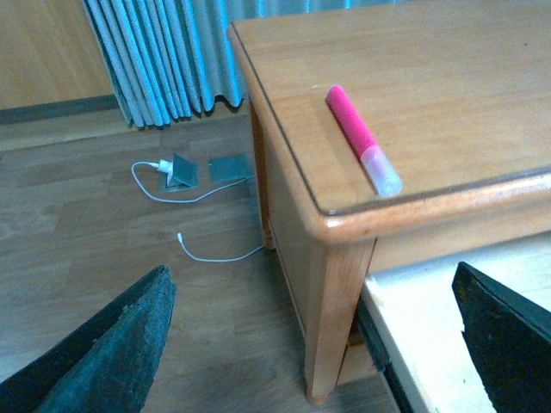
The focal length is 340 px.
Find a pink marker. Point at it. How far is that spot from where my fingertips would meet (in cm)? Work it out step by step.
Where the fingertips would meet: at (309, 273), depth ~ 10.2 cm
Pink marker: at (383, 175), depth ~ 22.3 cm
Forward = object depth - fingertip depth = 22.3 - 10.2 = 12.1 cm
Right of the fingertips ~ 6.0 cm
Down from the fingertips ~ -4.1 cm
Straight-line distance = sqrt(forward**2 + right**2 + down**2) = sqrt(12.1**2 + 6.0**2 + (-4.1)**2) = 14.1 cm
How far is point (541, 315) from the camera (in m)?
0.08
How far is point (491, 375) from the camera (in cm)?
8.4
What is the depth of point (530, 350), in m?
0.07
